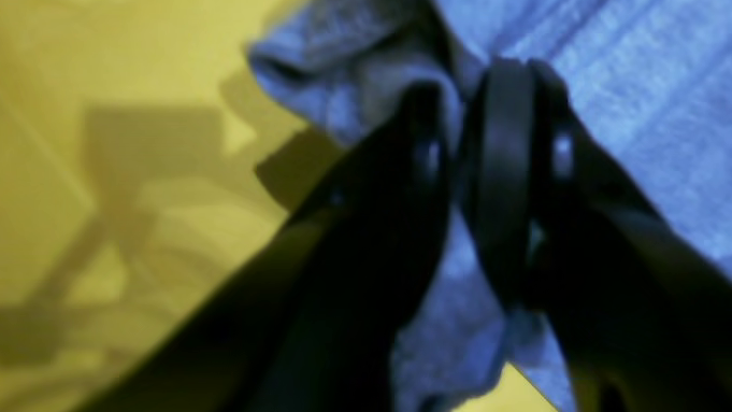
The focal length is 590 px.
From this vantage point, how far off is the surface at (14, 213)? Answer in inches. 9 inches
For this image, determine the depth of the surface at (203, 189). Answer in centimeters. 23 centimeters
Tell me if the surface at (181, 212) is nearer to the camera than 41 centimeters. Yes
